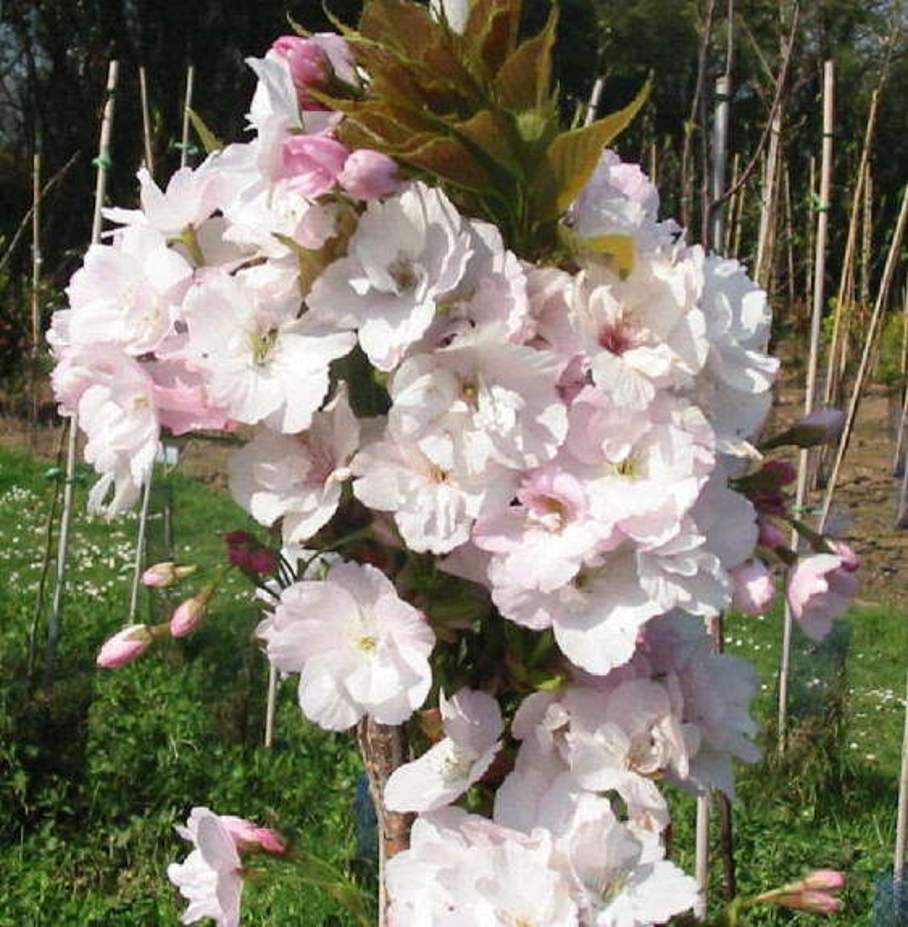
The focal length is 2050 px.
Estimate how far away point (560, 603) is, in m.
0.497
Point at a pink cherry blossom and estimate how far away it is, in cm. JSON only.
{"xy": [394, 273], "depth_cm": 49.4}
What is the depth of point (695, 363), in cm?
49.2
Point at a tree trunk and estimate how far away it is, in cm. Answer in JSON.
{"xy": [379, 771], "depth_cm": 56.6}
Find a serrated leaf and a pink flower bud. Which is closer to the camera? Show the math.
Serrated leaf: pixel (578, 160), depth ≈ 50.4 cm
Pink flower bud: pixel (808, 893), depth ≈ 57.8 cm
Compare the depths: 50.4 < 57.8
Answer: serrated leaf
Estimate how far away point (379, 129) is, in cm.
50.7
